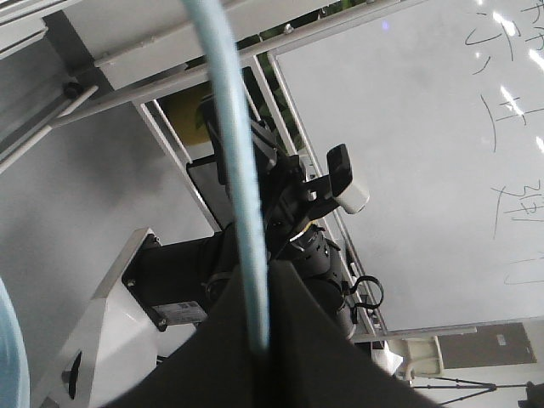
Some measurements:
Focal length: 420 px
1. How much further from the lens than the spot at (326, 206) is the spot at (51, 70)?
Roughly 94.5 centimetres
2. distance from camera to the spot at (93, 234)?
Roughly 142.7 centimetres
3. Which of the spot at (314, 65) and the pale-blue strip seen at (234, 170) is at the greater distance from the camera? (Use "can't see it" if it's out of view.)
The spot at (314, 65)
